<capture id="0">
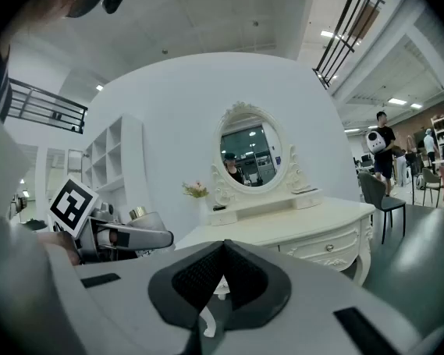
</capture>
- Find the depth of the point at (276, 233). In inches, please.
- It's about 16.6in away.
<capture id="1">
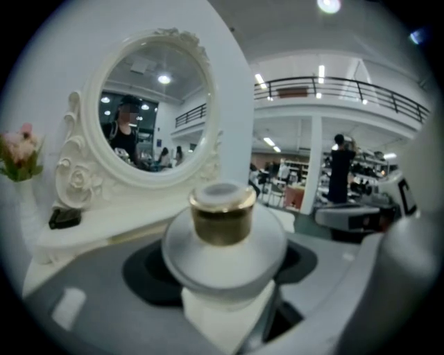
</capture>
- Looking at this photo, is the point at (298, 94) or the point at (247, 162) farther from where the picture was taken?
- I'd go with the point at (298, 94).
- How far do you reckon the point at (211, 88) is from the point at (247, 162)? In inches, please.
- It's about 28.3in.
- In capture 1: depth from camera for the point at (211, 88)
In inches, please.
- 17.2in or so.
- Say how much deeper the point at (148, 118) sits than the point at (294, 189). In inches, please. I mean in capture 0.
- Roughly 14.2in farther from the camera.
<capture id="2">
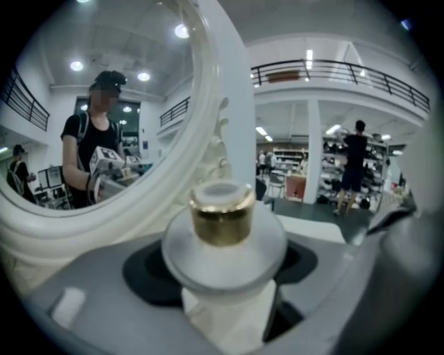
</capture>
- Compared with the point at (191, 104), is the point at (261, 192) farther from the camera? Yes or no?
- yes
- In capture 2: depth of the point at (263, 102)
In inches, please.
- Its depth is about 86.9in.
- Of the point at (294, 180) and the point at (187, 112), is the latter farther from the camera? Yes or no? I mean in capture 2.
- no
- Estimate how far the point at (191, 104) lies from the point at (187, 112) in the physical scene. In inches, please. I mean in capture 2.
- I'd say 0.9in.
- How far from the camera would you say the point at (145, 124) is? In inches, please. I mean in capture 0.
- Depth: 42.9in.
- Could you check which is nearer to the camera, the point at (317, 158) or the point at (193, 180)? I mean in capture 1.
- The point at (193, 180) is in front.
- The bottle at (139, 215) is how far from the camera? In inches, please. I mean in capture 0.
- I'd say 6.4in.
